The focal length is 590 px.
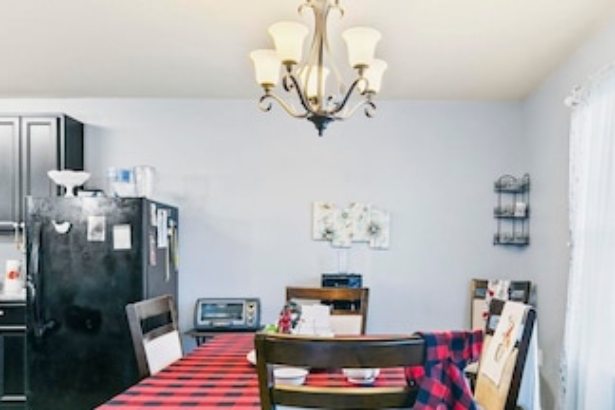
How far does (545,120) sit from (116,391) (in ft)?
11.7

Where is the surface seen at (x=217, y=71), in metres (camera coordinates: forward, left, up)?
(4.22, 0.60, 0.91)

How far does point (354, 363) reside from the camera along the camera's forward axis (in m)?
1.25

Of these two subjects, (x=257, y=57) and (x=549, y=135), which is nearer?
(x=257, y=57)

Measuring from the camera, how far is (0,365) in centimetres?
432

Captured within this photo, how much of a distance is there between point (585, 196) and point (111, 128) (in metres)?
3.71

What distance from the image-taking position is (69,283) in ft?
13.5

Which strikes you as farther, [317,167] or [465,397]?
[317,167]

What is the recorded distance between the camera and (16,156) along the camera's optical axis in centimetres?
472

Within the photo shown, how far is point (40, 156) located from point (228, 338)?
8.66ft

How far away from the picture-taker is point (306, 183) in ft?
16.1

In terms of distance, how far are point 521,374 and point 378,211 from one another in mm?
3151

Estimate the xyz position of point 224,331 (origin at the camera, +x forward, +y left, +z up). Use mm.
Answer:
(4575, 629, -987)

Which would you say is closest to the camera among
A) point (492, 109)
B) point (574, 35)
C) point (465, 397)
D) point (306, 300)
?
point (465, 397)

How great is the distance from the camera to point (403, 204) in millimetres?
4837

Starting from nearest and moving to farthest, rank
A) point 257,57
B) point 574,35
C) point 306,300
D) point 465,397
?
point 465,397 < point 257,57 < point 574,35 < point 306,300

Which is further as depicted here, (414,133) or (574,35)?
(414,133)

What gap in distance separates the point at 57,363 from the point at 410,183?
294 cm

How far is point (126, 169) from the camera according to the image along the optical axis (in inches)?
186

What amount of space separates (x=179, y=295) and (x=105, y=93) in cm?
171

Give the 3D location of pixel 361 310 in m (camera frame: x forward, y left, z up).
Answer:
(3.55, -0.34, -0.65)

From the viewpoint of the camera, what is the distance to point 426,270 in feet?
15.7

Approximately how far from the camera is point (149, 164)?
16.5ft
